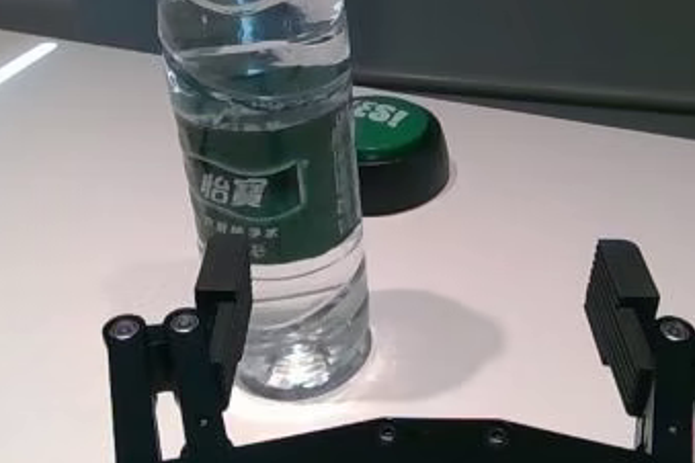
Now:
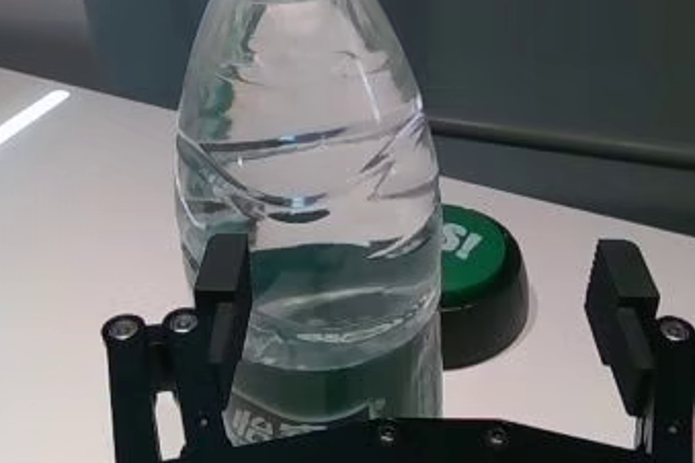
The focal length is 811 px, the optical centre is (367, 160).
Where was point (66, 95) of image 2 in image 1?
[51, 47]
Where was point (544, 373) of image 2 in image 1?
[456, 220]
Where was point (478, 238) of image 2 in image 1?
[405, 114]
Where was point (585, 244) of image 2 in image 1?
[495, 135]
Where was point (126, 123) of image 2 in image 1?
[107, 66]
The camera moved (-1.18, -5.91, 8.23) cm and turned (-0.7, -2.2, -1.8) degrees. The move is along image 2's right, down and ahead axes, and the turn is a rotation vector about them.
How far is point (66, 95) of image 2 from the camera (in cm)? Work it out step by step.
In image 1: (51, 47)
Lens distortion: small
Corrected for the turn = (51, 47) rotated by (0.7, 2.2, 1.8) degrees = (90, 29)
Parallax in y = 29 - 95 = -66 px
Pixels from centre = 29 - 160 = -131 px
Depth = (focal length * move down - pixels from centre * move ahead) / parallax = (811 * (-5.91) - (-131) * 8.23) / (-66) = (-4793.01 - (-1078.13)) / (-66) = -3714.88 / (-66) = 56.3 cm
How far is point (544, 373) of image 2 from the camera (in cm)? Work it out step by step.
In image 1: (456, 220)
Lens distortion: small
Corrected for the turn = (456, 220) rotated by (0.7, 2.2, 1.8) degrees = (486, 214)
Parallax in y = 214 - 373 = -159 px
Pixels from centre = 214 - 160 = 54 px
Depth = (focal length * move down - pixels from centre * move ahead) / parallax = (811 * (-5.91) - 54 * 8.23) / (-159) = (-4793.01 - 444.42) / (-159) = -5237.43 / (-159) = 32.9 cm
